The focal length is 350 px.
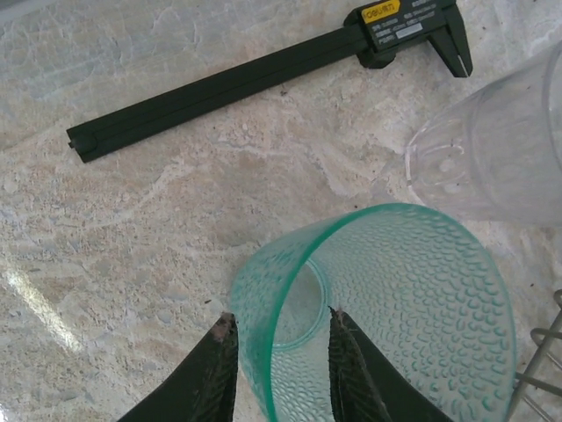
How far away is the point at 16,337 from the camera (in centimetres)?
13.9

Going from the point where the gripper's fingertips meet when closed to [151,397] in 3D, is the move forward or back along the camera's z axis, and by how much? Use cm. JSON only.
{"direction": "back", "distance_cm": 4.0}

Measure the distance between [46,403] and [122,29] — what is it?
0.169 meters

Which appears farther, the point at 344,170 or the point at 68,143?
the point at 344,170

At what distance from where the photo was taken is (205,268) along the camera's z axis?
6.56 inches

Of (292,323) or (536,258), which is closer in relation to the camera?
(292,323)

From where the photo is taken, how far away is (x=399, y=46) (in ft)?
0.657

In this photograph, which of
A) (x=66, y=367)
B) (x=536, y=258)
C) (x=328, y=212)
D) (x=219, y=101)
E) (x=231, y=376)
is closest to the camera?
(x=231, y=376)

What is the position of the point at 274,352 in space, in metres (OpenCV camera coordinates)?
(-0.003, 0.070, 0.173)

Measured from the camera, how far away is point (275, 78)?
7.07 inches

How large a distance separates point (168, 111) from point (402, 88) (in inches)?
5.72

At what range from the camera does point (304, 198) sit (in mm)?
187

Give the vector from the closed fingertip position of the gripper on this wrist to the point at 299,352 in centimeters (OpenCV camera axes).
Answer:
(0.8, 3.7, 7.8)

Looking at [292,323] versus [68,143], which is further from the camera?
[292,323]

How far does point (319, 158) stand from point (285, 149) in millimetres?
20

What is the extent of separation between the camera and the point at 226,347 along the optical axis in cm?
7.8

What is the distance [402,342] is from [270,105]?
13.1 cm

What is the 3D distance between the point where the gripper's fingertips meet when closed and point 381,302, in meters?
0.060

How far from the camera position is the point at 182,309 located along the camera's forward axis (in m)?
0.161

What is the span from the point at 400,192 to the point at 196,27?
14.7 centimetres

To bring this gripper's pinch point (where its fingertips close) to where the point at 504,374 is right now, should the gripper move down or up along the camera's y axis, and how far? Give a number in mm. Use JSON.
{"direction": "down", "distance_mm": 19}

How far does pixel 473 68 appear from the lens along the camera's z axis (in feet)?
0.790

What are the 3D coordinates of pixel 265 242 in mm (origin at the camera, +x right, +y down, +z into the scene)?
(-7, 15, 177)

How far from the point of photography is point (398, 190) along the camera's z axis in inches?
8.23

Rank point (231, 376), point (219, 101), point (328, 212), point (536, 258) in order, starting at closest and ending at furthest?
point (231, 376)
point (219, 101)
point (328, 212)
point (536, 258)

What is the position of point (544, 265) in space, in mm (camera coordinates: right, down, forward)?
(193, 39, 248)

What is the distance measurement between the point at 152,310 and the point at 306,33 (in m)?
0.170
